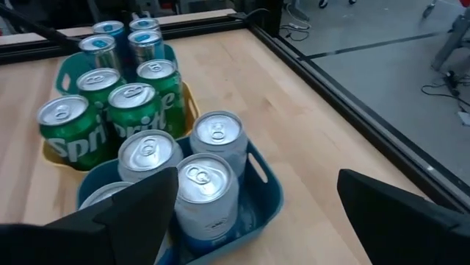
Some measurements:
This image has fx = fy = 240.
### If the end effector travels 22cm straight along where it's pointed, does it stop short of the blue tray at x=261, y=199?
No

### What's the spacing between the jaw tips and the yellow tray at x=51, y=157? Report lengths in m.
0.290m

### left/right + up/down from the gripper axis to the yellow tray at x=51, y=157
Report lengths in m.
Left: 0.231m and down: 0.071m

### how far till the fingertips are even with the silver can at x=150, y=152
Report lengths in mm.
117mm

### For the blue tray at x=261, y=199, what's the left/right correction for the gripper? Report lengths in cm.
Right: 2.3cm

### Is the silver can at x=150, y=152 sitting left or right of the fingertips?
Left

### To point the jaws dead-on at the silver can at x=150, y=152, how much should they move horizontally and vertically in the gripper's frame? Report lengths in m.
Left: 0.093m and down: 0.043m

